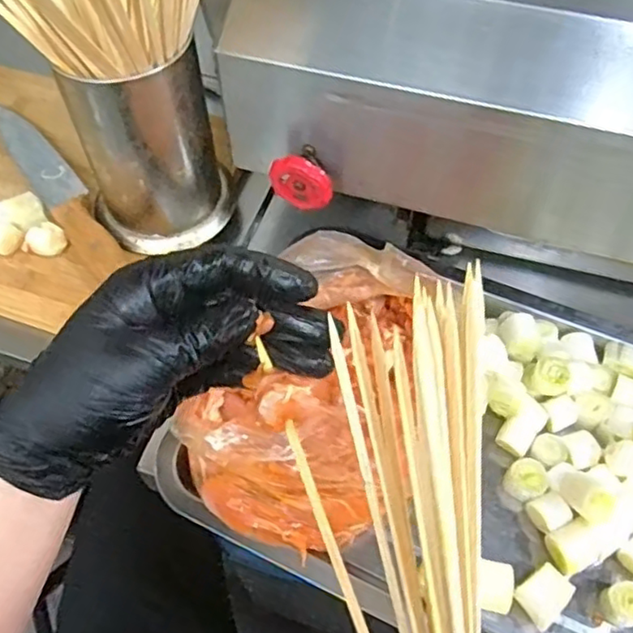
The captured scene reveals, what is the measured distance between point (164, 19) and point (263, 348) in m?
0.206

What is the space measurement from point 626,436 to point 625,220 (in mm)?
181

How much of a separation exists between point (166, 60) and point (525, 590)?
396 mm

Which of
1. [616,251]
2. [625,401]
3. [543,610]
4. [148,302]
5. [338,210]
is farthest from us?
[338,210]

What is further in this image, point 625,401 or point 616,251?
point 616,251

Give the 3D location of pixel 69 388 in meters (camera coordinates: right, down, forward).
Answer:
(-0.109, 0.032, 0.276)

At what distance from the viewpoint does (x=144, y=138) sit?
0.445m

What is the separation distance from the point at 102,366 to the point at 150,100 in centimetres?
22.3

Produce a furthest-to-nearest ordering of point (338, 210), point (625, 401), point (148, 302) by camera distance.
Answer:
point (338, 210)
point (625, 401)
point (148, 302)

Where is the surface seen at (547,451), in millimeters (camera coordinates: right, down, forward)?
(156, 91, 432)

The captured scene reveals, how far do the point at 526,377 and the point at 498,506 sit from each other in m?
0.092

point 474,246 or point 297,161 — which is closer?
point 297,161

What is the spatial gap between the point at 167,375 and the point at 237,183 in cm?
33.5

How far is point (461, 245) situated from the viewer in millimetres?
536

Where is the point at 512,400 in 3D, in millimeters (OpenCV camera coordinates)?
(136, 58, 445)

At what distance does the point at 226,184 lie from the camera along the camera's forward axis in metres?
0.534

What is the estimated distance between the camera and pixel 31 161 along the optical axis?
564mm

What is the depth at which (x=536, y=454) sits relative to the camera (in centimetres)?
43.5

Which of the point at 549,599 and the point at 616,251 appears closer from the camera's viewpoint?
the point at 549,599

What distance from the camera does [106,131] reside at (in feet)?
1.452

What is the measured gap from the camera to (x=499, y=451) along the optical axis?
445 mm

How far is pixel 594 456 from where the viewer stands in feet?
1.398

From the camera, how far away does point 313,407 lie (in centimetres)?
29.3
